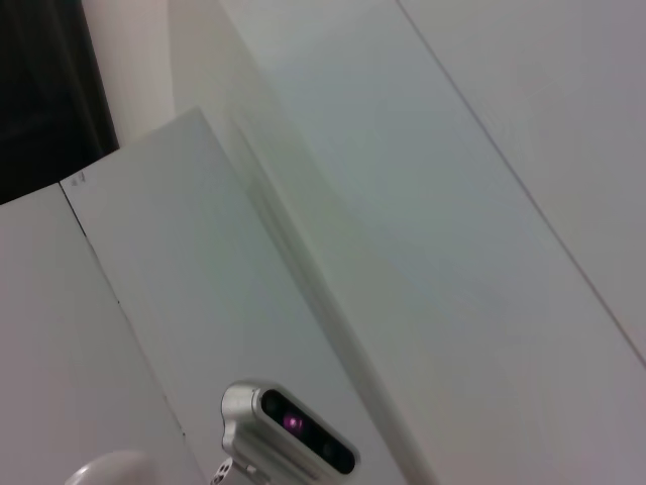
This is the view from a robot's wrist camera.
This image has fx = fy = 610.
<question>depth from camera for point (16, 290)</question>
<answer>I'd say 1.29 m.</answer>
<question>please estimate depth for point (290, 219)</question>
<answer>1.19 m, roughly.</answer>
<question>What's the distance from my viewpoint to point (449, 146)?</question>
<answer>That's 0.61 m.</answer>
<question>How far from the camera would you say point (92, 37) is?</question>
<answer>Somewhere near 2.27 m.</answer>
